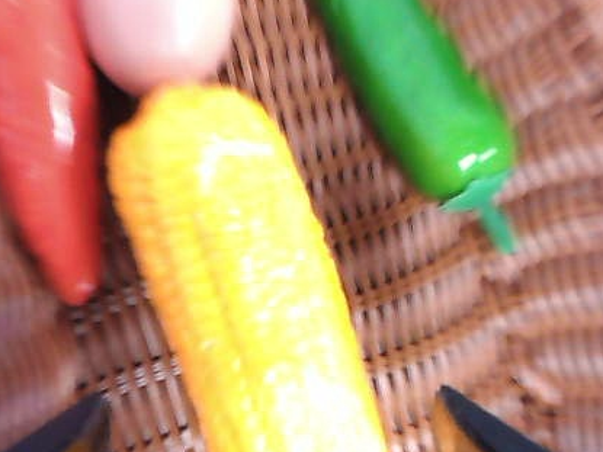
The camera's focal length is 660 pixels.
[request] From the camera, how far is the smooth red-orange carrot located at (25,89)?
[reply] About 16.8 centimeters.
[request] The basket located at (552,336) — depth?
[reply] About 20.3 centimeters.
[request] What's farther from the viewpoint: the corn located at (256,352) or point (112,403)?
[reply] Point (112,403).
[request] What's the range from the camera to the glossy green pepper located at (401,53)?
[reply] About 19.3 centimeters.
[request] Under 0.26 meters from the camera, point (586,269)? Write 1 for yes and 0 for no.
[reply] 1
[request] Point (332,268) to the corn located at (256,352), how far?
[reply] About 3.1 centimeters.
